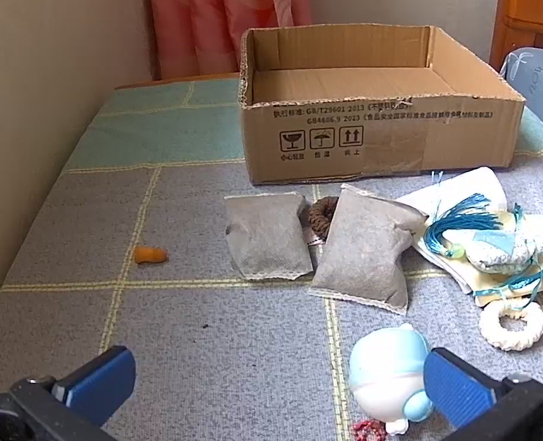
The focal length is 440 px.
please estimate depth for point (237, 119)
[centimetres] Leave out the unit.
49.1
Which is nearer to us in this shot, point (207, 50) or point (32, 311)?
point (32, 311)
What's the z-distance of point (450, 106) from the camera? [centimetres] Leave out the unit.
34.6
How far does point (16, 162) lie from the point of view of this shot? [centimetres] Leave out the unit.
37.5
